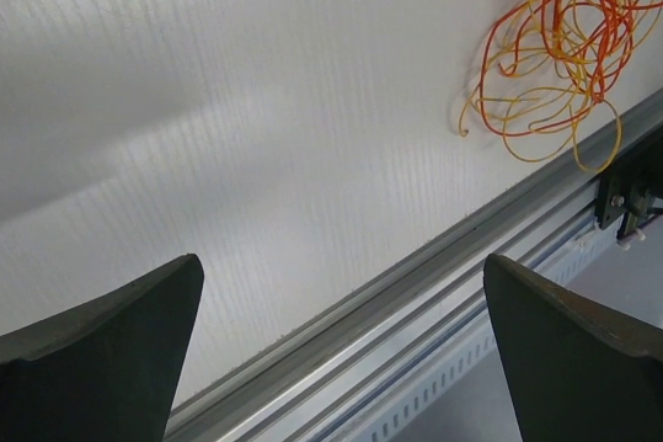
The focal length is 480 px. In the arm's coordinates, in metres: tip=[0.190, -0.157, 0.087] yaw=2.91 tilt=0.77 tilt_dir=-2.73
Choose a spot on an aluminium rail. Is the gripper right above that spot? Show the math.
Aluminium rail: pixel (442, 264)
Spot straight below the gripper: (231, 187)
Gap right in the picture: about 0.153 m
Gap up in the picture: about -0.103 m
Picture right, in the arm's axes = (cos(yaw), sin(yaw)) = (cos(2.91), sin(2.91)) = (-0.973, 0.230)
Picture up, in the arm's axes = (-sin(yaw), cos(yaw)) = (-0.230, -0.973)
Move = gap right * picture right + gap up * picture up = 0.153 * (-0.973, 0.230) + (-0.103) * (-0.230, -0.973) = (-0.125, 0.135) m
Target = tip + move = (0.190, -0.157) + (-0.125, 0.135) = (0.065, -0.022) m
Distance to move = sqrt((-0.125)^2 + 0.135^2) = 0.184 m
Lined up (within 0.02 m)? 0.184 >= 0.02, so no
